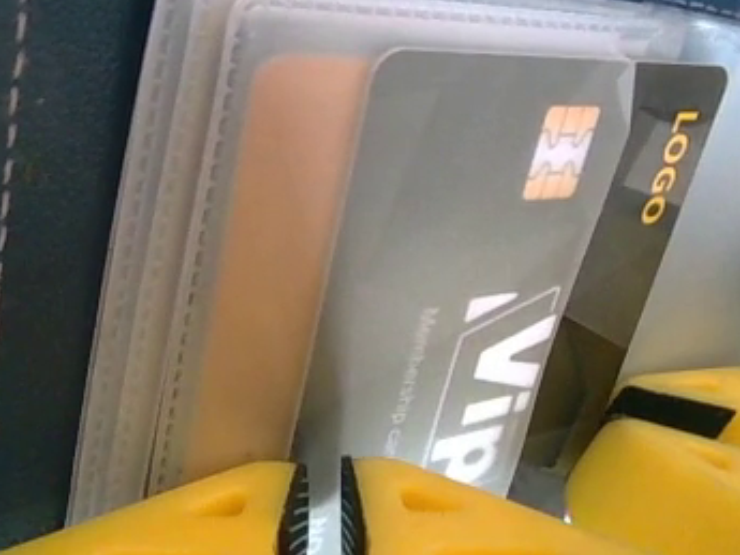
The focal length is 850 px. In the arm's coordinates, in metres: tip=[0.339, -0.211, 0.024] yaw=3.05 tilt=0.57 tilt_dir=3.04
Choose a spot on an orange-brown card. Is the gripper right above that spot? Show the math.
Orange-brown card: at (279, 249)
Where the gripper would land: (312, 487)
Offset right in the picture ≈ -0.003 m
Offset up in the picture ≈ 0.032 m
Picture right, in the arm's axes = (cos(yaw), sin(yaw)) = (cos(3.05), sin(3.05)) = (-0.996, 0.091)
Picture up, in the arm's axes = (-sin(yaw), cos(yaw)) = (-0.091, -0.996)
Move = offset right × picture right + offset up × picture up = -0.003 × (-0.996, 0.091) + 0.032 × (-0.091, -0.996) = (0.000, -0.032) m
Target = tip + move = (0.339, -0.211) + (0.000, -0.032) = (0.339, -0.243) m
Distance to move = √(0.000² + (-0.032)²) = 0.032 m
Lined up (within 0.02 m)? 0.032 ≥ 0.02, so no
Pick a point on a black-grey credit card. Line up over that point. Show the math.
Black-grey credit card: at (492, 226)
Where the gripper would land: (312, 487)
Offset right in the picture ≈ 0.023 m
Offset up in the picture ≈ 0.027 m
Picture right, in the arm's axes = (cos(yaw), sin(yaw)) = (cos(3.05), sin(3.05)) = (-0.996, 0.091)
Picture up, in the arm's axes = (-sin(yaw), cos(yaw)) = (-0.091, -0.996)
Move = offset right × picture right + offset up × picture up = 0.023 × (-0.996, 0.091) + 0.027 × (-0.091, -0.996) = (-0.025, -0.025) m
Target = tip + move = (0.339, -0.211) + (-0.025, -0.025) = (0.314, -0.236) m
Distance to move = √((-0.025)² + (-0.025)²) = 0.035 m
Lined up to begin with (within 0.02 m)? 0.035 ≥ 0.02, so no
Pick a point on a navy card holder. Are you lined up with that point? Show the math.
Navy card holder: at (50, 95)
Where the gripper would land: (312, 487)
Offset right in the picture ≈ -0.020 m
Offset up in the picture ≈ 0.048 m
Picture right, in the arm's axes = (cos(yaw), sin(yaw)) = (cos(3.05), sin(3.05)) = (-0.996, 0.091)
Picture up, in the arm's axes = (-sin(yaw), cos(yaw)) = (-0.091, -0.996)
Move = offset right × picture right + offset up × picture up = -0.020 × (-0.996, 0.091) + 0.048 × (-0.091, -0.996) = (0.016, -0.050) m
Target = tip + move = (0.339, -0.211) + (0.016, -0.050) = (0.355, -0.261) m
Distance to move = √(0.016² + (-0.050)²) = 0.052 m
Lined up (within 0.02 m)? 0.052 ≥ 0.02, so no
